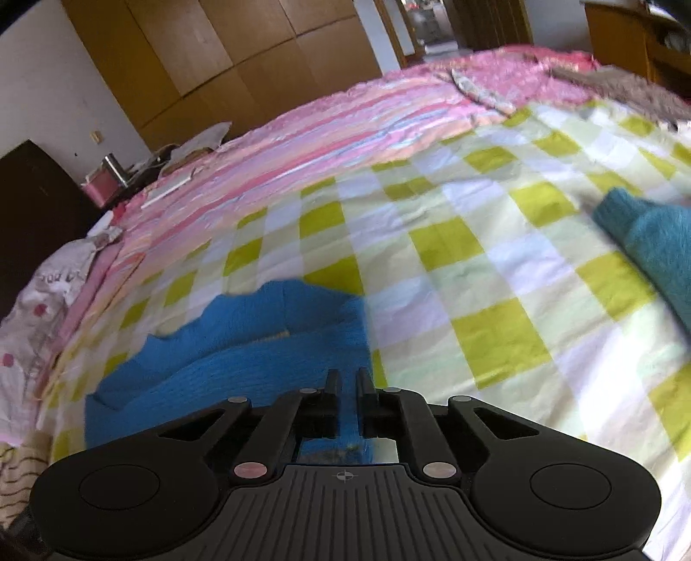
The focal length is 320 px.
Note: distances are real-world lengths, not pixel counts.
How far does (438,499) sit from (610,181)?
375 mm

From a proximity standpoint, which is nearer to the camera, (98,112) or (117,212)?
(117,212)

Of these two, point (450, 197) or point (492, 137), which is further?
point (492, 137)

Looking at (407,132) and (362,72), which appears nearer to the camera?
(407,132)

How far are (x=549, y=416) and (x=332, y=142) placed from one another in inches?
23.26

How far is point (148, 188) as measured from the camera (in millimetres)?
1078

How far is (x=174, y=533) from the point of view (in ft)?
0.119

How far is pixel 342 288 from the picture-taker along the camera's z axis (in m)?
0.292

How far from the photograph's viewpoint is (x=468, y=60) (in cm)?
77.6

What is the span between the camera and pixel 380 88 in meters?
0.755

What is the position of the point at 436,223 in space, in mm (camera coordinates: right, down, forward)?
(88, -74, 301)

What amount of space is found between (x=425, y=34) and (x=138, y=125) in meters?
4.468

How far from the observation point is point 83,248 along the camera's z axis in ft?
2.218

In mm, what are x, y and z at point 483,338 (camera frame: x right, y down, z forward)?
(95, 27, 208)

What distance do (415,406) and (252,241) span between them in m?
0.379

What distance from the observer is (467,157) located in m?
0.363

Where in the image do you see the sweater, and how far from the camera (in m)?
(241, 358), 0.254 m

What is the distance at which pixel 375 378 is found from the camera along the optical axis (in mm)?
222

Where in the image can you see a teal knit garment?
(647,250)
